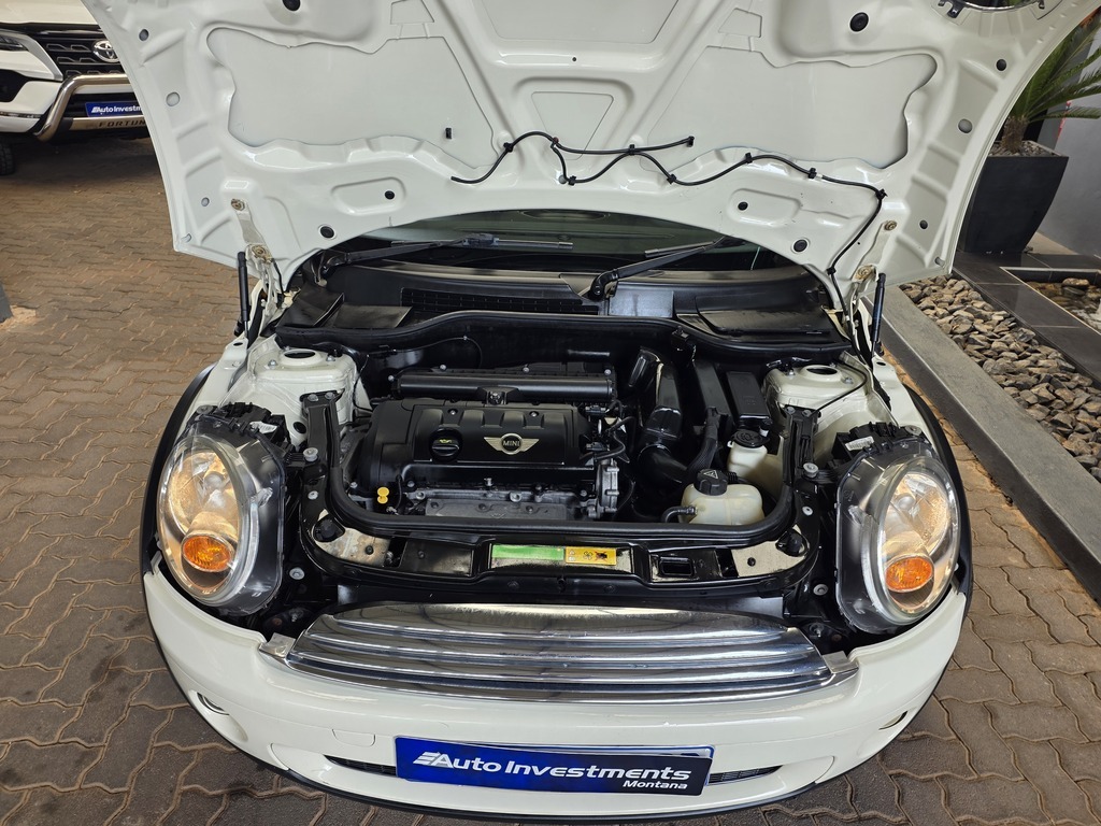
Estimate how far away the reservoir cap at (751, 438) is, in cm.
152.2
